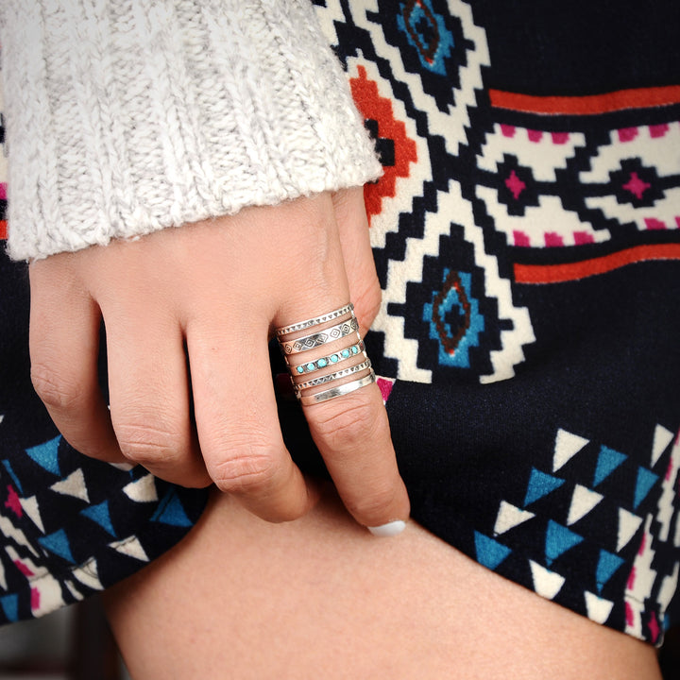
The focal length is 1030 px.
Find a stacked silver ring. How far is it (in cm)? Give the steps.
Location: (323, 360)
Opposite edges: (318, 316), (333, 398)
Size in the image = sqrt((333 - 318)**2 + (398 - 316)**2) = 83 px
Real size ~ 2.0 cm
Depth = focal length * real size / size in the image = 1030 * 2.0 / 83 = 24.8 cm
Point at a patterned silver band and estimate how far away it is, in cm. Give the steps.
Location: (320, 337)
Opposite edges: (282, 350), (358, 323)
Size in the image = sqrt((358 - 282)**2 + (350 - 323)**2) = 81 px
Real size ~ 1.9 cm
Depth = focal length * real size / size in the image = 1030 * 1.9 / 81 = 24.2 cm
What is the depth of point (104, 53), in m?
0.24
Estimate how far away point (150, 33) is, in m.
0.24
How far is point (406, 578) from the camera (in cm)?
30.1
